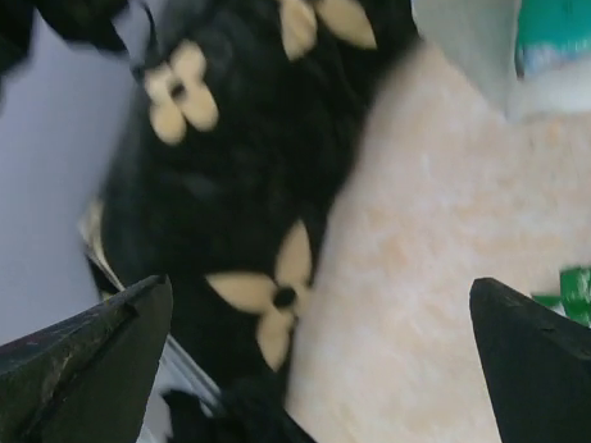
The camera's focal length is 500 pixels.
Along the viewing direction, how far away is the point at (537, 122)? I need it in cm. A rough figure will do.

40 cm

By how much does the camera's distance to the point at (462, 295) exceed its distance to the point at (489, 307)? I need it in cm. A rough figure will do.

29 cm

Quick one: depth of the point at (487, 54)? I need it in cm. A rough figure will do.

40 cm

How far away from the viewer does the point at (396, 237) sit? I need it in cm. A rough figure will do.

50 cm

